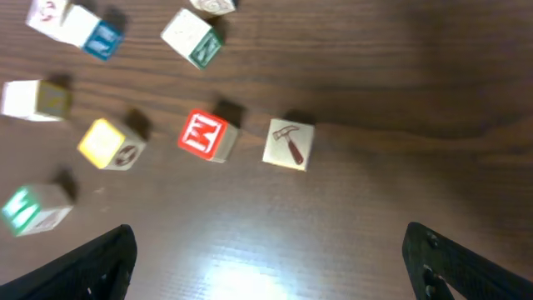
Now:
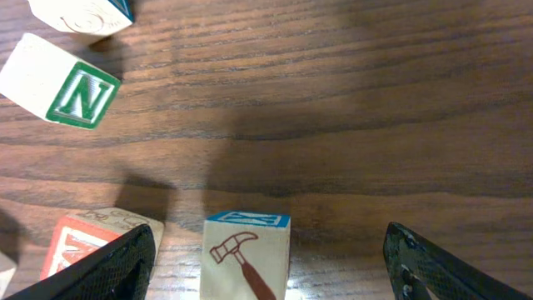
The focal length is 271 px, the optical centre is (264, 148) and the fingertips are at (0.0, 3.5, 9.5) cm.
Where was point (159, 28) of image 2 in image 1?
[250, 15]
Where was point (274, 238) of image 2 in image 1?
[307, 130]
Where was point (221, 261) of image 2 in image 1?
[278, 139]
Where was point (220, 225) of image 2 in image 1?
[279, 121]
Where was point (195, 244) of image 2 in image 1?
[257, 143]
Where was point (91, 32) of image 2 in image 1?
[212, 11]
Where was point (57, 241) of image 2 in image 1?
[190, 120]
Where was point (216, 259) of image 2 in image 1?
[275, 138]
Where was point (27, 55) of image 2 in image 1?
[183, 20]
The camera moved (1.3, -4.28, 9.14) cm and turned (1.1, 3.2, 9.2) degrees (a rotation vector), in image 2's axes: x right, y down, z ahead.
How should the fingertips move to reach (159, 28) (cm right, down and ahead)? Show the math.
In image 1: (250, 15)
Lens distortion: small
With the camera's turn undone = (250, 15) rotated by (-1.1, -3.2, -9.2) degrees = (214, 26)
Shift in x = 214 - 159 = 55 px
Pixels from centre = 214 - 264 = -50 px
Depth = (focal length * move right - pixels from centre * move ahead) / shift = (271 * 1.3 - (-50) * 9.14) / 55 = (352.3 - (-457)) / 55 = 809.3 / 55 = 14.7 cm
Right of the camera = (x - centre x) * depth / focal length = (159 - 264) * 14.7 / 271 = -5.7 cm
Down from the camera = (y - centre y) * depth / focal length = (28 - 148) * 14.7 / 271 = -6.5 cm
From the fingertips = (right, down, depth) - fingertips = (-5.7, -6.5, 14.7) - (0.0, 3.5, 9.5) = (-5.7, -10.0, 5.2) cm
If I closed now, would that point be between the fingertips? no
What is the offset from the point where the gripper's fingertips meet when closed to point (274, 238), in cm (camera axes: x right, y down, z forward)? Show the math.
In image 1: (307, 130)
Lens distortion: small
With the camera's turn undone = (307, 130) rotated by (-1.1, -3.2, -9.2) degrees = (289, 130)
Shift in y = 130 - 238 = -108 px
Pixels from centre = 130 - 148 = -18 px
Depth = (focal length * move down - pixels from centre * move ahead) / shift = (271 * (-4.28) - (-18) * 9.14) / (-108) = (-1159.88 - (-164.52)) / (-108) = -995.36 / (-108) = 9.2 cm
Right of the camera = (x - centre x) * depth / focal length = (274 - 264) * 9.2 / 271 = 0.3 cm
Down from the camera = (y - centre y) * depth / focal length = (238 - 148) * 9.2 / 271 = 3.1 cm
From the fingertips = (right, down, depth) - fingertips = (0.3, 3.1, 9.2) - (0.0, 3.5, 9.5) = (0.3, -0.4, -0.3) cm
If I closed now, would that point be between the fingertips? yes
